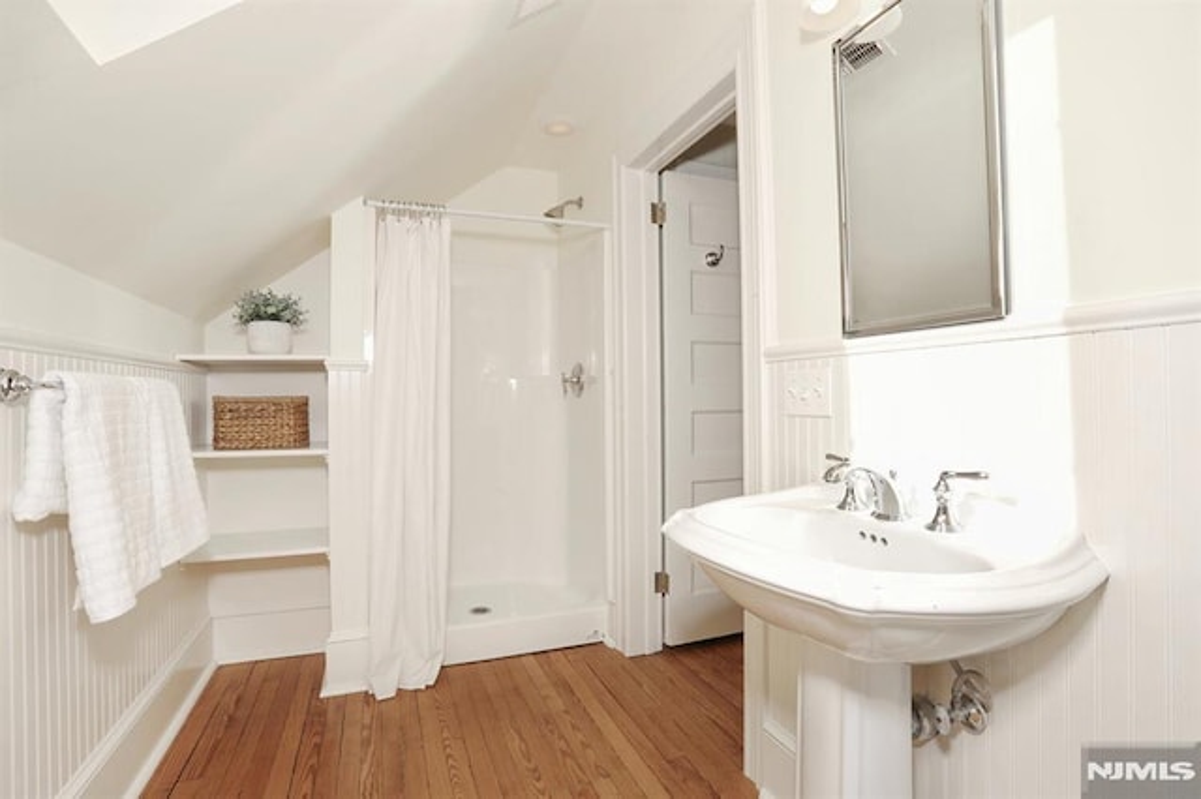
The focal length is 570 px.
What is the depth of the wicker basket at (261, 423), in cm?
209.8
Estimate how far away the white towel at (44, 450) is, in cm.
111.7
